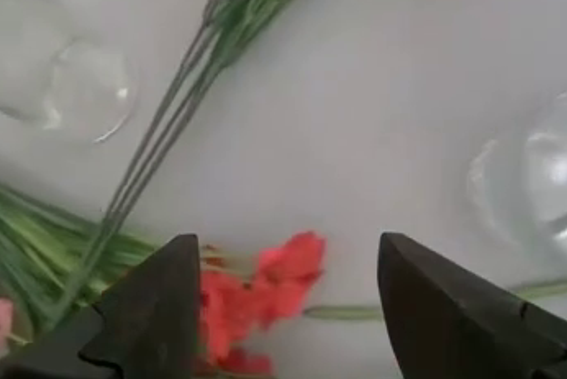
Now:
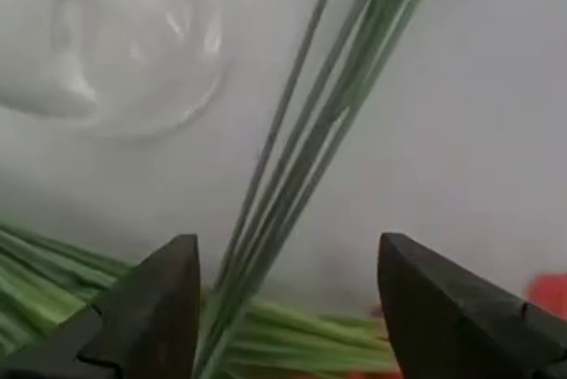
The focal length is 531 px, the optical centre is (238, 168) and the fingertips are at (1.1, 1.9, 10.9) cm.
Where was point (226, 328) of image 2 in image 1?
[101, 243]
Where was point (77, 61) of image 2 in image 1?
[52, 99]
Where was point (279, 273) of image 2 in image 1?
[137, 219]
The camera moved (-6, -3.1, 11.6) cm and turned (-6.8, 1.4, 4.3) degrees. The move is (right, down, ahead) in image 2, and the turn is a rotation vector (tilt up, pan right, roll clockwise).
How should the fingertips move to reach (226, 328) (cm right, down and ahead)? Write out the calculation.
In image 1: (101, 243)
Lens distortion: small
Corrected for the turn = (101, 243) rotated by (6.8, -1.4, -4.3) degrees = (92, 190)
Parallax in y = 190 - 328 = -138 px
Pixels from centre = 190 - 168 = 22 px
Depth = (focal length * move down - pixels from centre * move ahead) / parallax = (531 * (-3.1) - 22 * 11.6) / (-138) = (-1646.1 - 255.2) / (-138) = -1901.3 / (-138) = 13.8 cm
Right of the camera = (x - centre x) * depth / focal length = (226 - 238) * 13.8 / 531 = -0.3 cm
Down from the camera = (y - centre y) * depth / focal length = (328 - 168) * 13.8 / 531 = 4.2 cm
From the fingertips = (right, down, depth) - fingertips = (-0.3, 4.2, 13.8) - (1.1, 1.9, 10.9) = (-1.4, 2.3, 2.9) cm
Between the fingers? no
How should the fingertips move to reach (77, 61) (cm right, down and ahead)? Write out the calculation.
In image 1: (52, 99)
Lens distortion: small
Corrected for the turn = (52, 99) rotated by (6.8, -1.4, -4.3) degrees = (26, 48)
Parallax in x = 26 - 77 = -51 px
Pixels from centre = 26 - 238 = -212 px
Depth = (focal length * move right - pixels from centre * move ahead) / parallax = (531 * (-6) - (-212) * 11.6) / (-51) = (-3186 - (-2459.2)) / (-51) = -726.8 / (-51) = 14.3 cm
Right of the camera = (x - centre x) * depth / focal length = (77 - 238) * 14.3 / 531 = -4.3 cm
Down from the camera = (y - centre y) * depth / focal length = (61 - 168) * 14.3 / 531 = -2.9 cm
From the fingertips = (right, down, depth) - fingertips = (-4.3, -2.9, 14.3) - (1.1, 1.9, 10.9) = (-5.4, -4.8, 3.4) cm
Between the fingers? no
